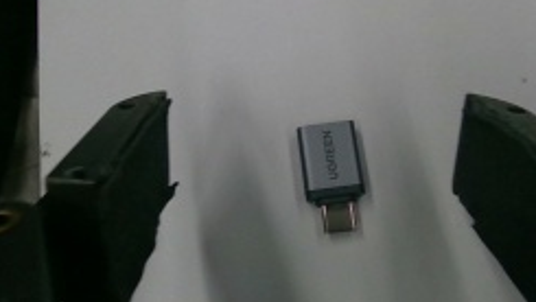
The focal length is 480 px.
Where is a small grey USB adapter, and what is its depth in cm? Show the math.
Pixel: (329, 154)
Opposite edges: (326, 123), (340, 231)
Apparent size = sqrt((340 - 326)^2 + (231 - 123)^2) = 109 px
Actual size ≈ 2.7 cm
Depth = focal length * actual size / apparent size = 480 * 2.7 / 109 = 11.9 cm
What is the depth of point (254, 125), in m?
0.128
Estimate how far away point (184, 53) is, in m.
0.137
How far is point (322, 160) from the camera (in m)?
0.115
